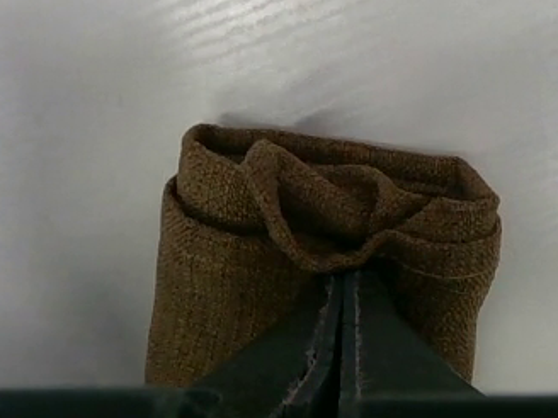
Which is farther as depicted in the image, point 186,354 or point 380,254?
point 186,354

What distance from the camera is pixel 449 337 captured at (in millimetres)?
138

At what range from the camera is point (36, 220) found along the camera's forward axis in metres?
0.179

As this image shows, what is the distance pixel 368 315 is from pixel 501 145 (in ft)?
0.193

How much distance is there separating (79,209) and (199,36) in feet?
0.180

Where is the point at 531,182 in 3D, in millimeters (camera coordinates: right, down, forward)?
(56, -6, 144)

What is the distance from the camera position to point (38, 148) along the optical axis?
171 mm

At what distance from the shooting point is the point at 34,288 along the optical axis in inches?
7.33

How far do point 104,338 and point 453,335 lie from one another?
0.314 ft

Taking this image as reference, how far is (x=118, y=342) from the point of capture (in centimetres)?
18.6

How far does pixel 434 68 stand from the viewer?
0.141 metres

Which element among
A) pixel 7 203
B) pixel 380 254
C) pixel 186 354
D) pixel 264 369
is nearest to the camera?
pixel 264 369

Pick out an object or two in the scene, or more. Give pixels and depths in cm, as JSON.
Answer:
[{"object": "case", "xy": [335, 209], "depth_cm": 13.3}]

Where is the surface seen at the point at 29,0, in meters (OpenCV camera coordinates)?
(-0.056, -0.047, 0.158)

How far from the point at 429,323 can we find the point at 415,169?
3.3 centimetres

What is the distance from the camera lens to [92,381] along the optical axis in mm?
193

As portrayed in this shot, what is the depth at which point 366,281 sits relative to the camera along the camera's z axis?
12.8cm

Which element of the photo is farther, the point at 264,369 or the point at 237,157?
the point at 237,157
